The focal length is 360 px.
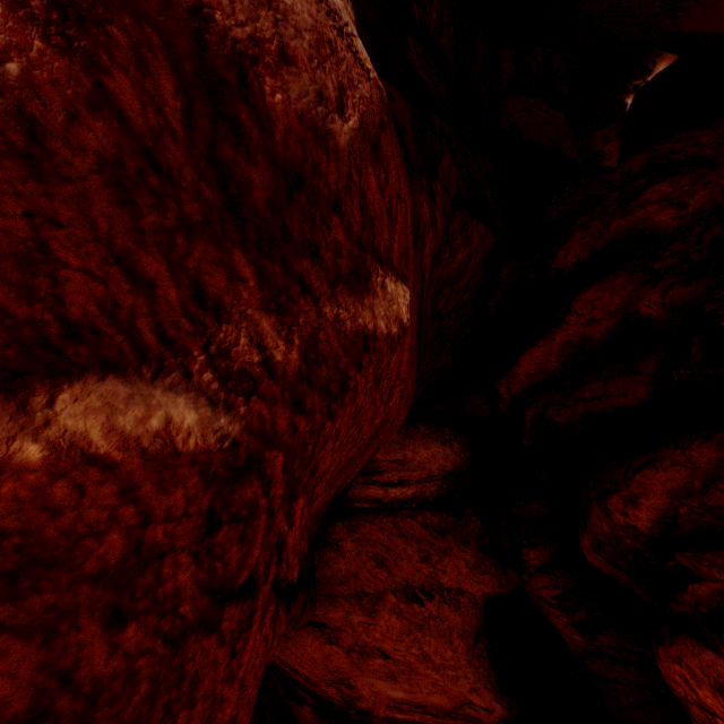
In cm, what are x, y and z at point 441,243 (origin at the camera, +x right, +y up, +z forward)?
(108, 160, 491)

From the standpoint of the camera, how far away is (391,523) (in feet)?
25.3

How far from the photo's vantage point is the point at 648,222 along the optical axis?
502 cm

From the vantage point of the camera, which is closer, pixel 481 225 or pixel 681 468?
pixel 681 468

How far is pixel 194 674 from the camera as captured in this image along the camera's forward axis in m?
2.04

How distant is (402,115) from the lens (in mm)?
4176

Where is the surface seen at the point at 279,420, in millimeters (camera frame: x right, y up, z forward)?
(-481, -341, 2121)

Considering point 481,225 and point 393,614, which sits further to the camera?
point 393,614

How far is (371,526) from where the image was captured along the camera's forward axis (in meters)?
7.63

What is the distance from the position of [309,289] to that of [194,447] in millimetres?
1189

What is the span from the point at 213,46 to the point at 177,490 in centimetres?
214

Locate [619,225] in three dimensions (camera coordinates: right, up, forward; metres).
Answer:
(3.65, 1.93, 5.13)

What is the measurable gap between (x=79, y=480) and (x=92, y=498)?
10 centimetres

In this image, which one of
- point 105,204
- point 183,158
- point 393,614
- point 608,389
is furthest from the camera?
point 393,614

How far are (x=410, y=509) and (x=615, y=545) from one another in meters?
3.97

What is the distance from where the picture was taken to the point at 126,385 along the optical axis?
1490 millimetres

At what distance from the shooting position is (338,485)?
13.3 ft

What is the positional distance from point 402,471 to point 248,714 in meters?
5.06

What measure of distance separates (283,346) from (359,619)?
7.10 meters

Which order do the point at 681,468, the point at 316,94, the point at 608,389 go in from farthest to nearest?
the point at 608,389 → the point at 681,468 → the point at 316,94

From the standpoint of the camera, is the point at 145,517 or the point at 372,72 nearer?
the point at 145,517

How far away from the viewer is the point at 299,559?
3334 mm

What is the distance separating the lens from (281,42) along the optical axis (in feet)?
6.91
